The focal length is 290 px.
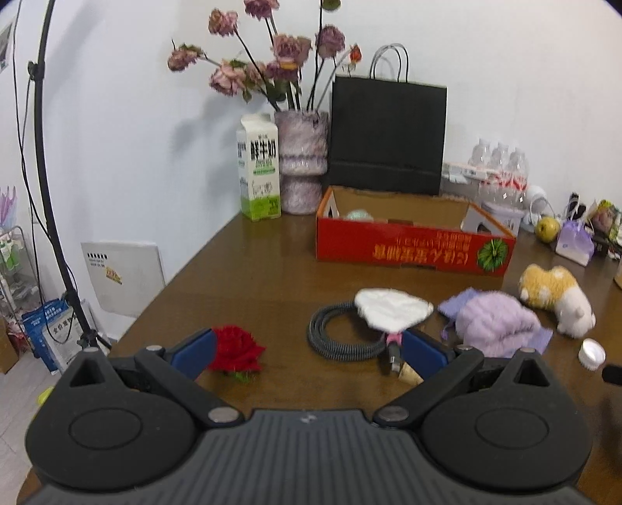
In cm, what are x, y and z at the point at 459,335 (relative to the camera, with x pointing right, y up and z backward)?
(15.7, -8.0, -26.7)

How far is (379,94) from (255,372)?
0.588 metres

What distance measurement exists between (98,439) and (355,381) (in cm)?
23.0

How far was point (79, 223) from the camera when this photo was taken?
0.896m

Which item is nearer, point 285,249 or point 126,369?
point 126,369

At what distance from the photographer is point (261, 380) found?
0.242 m

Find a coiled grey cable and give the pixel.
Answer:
[342, 333]

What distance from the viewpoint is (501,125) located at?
0.618m

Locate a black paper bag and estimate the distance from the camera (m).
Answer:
[388,136], 0.583 m

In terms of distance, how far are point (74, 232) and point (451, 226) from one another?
4.440 feet

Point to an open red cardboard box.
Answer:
[411, 244]

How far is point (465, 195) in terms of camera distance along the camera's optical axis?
24.64 inches

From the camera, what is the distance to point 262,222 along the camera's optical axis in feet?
2.046

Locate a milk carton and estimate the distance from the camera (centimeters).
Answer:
(258, 166), 59.3 centimeters

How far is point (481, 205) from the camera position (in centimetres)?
65.6

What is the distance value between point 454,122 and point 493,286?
490 mm

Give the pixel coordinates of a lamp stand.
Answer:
(46, 194)

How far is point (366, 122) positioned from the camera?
0.578 m

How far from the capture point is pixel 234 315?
329 millimetres

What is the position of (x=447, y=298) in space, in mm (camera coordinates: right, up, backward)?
(188, -54, -361)

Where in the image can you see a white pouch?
[393,306]

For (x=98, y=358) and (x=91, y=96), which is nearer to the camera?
(x=98, y=358)

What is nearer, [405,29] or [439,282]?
[439,282]
